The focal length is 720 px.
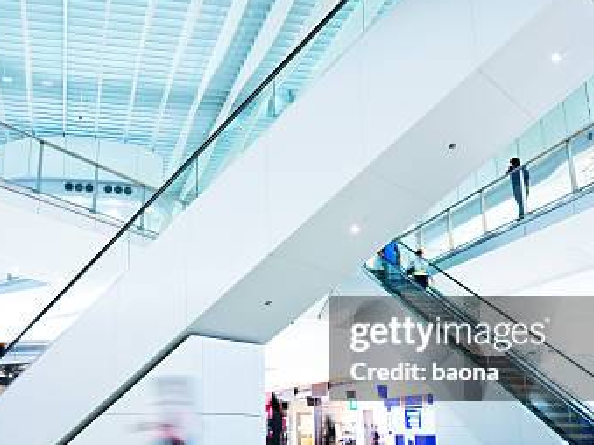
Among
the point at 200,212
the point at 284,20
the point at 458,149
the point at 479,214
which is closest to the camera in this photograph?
the point at 458,149

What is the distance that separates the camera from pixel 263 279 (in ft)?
23.5

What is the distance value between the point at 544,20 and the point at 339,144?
1954 mm

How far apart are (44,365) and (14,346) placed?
105cm

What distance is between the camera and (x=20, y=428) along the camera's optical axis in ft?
28.1

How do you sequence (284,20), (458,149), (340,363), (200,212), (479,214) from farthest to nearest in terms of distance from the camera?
(340,363) > (479,214) > (284,20) > (200,212) > (458,149)

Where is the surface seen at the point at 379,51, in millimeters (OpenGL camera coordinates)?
(718, 1512, -6433)

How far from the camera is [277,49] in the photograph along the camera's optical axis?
12014 mm

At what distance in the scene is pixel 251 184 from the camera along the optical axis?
7.21 m

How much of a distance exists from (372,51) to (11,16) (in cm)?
709

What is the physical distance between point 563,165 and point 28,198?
9086 mm

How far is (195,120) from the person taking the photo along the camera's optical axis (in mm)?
14723

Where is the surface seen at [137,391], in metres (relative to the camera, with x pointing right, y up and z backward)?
(-1.69, -1.79, -7.48)

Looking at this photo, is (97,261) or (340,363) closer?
(97,261)

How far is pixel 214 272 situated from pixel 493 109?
10.1 feet

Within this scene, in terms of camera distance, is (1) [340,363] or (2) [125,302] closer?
(2) [125,302]

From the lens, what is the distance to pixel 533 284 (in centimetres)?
1493

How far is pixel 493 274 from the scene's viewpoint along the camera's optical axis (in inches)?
564

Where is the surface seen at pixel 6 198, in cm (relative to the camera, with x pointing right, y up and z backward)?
(-471, 38, -1124)

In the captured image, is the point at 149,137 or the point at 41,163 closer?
the point at 41,163

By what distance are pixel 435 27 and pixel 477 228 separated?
9.11 m

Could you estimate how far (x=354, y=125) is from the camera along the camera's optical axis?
21.1 feet

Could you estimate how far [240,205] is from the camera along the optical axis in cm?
722
